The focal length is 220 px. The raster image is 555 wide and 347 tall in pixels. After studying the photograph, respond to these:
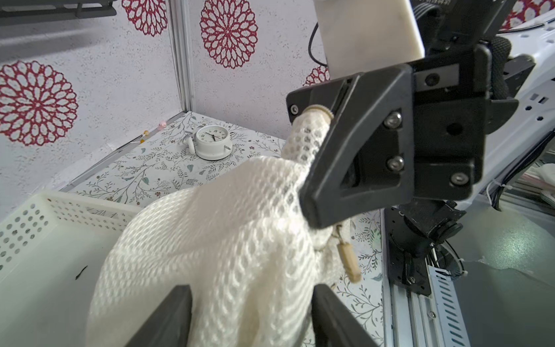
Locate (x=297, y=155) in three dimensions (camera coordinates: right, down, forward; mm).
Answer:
(8, -8, 102)

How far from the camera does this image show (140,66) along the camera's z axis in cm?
62.1

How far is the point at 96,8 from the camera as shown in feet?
1.276

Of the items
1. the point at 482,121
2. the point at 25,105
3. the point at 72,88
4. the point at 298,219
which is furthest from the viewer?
the point at 72,88

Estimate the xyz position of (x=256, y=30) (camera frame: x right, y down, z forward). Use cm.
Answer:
(-6.6, -40.2, 65.7)

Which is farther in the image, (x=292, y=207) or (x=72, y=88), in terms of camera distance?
(x=72, y=88)

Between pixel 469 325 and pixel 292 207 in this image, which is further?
pixel 469 325

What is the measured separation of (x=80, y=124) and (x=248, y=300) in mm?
669

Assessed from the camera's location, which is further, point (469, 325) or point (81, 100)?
point (81, 100)

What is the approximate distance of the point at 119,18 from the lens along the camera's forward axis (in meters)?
0.526

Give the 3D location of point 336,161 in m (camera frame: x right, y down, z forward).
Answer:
(0.022, -0.004, 0.090)

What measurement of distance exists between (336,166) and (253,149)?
24.78 inches

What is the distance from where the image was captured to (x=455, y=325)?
422mm

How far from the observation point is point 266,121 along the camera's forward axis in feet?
2.660

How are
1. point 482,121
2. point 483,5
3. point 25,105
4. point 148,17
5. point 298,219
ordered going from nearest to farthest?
point 298,219, point 482,121, point 483,5, point 25,105, point 148,17

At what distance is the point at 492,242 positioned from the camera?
57.3cm

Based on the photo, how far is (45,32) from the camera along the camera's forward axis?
400mm

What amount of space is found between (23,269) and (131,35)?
559 millimetres

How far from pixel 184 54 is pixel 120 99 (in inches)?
10.31

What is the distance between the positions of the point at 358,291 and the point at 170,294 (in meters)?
0.430

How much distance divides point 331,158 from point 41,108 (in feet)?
2.110

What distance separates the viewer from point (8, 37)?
1.161 ft

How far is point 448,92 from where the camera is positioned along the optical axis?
0.120 metres
